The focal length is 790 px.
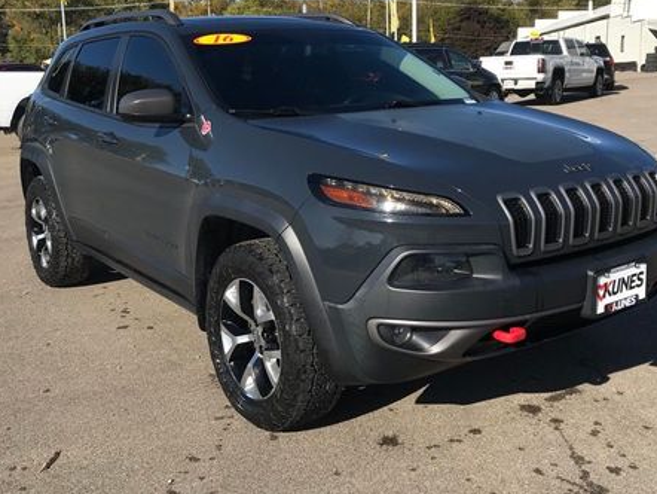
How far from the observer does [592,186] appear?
10.6 ft

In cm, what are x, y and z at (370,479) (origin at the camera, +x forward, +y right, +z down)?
(313, 17, 91)

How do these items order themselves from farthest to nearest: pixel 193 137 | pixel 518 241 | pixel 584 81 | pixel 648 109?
pixel 584 81 → pixel 648 109 → pixel 193 137 → pixel 518 241

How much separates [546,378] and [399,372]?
4.24 feet

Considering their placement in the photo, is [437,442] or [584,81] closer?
[437,442]

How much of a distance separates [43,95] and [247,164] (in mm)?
3024

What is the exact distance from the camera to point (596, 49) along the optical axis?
2851 cm

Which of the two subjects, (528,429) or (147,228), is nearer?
(528,429)

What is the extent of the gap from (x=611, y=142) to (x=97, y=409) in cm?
279

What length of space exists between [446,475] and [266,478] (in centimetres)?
71

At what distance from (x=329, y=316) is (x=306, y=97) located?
1.41 meters

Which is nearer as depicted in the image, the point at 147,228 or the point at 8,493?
the point at 8,493

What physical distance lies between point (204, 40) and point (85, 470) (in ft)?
7.18

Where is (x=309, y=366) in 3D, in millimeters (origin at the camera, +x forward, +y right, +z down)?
(3195, -74, 480)

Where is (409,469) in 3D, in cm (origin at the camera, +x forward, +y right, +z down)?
(319, 33, 89)

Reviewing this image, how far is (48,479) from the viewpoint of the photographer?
3.23 meters

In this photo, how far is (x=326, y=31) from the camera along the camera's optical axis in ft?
15.1

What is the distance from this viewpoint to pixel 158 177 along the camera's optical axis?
401cm

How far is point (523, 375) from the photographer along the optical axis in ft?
13.2

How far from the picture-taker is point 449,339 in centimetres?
291

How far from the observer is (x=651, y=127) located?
16111mm

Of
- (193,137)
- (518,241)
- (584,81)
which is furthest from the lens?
(584,81)

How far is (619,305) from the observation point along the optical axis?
326 centimetres
